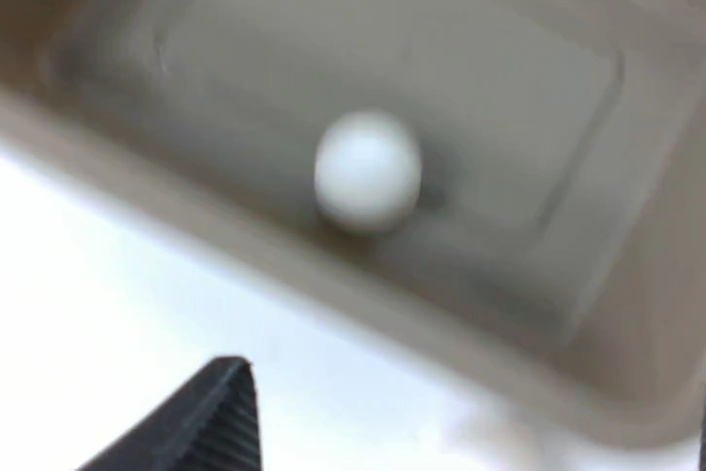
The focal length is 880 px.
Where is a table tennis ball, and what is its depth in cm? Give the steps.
Position in the image: (368, 161)
Opposite edges: (315, 172), (420, 172)
Size in pixels = 420 - 315 = 105 px
Real size ≈ 3.7 cm
Distance from the camera = focal length * real size / size in pixels = 880 * 3.7 / 105 = 31.0 cm
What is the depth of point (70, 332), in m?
0.321
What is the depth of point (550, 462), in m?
0.335
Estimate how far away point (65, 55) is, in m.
0.346
